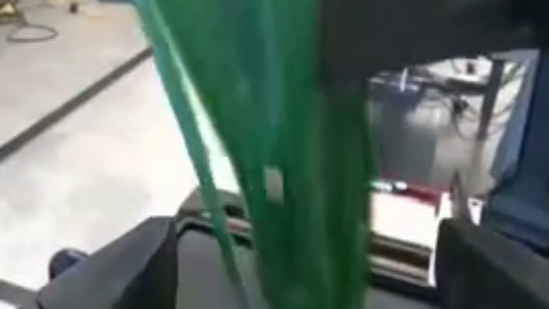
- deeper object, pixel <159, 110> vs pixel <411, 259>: pixel <159, 110>
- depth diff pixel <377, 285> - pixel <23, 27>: -306cm
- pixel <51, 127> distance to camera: 280cm
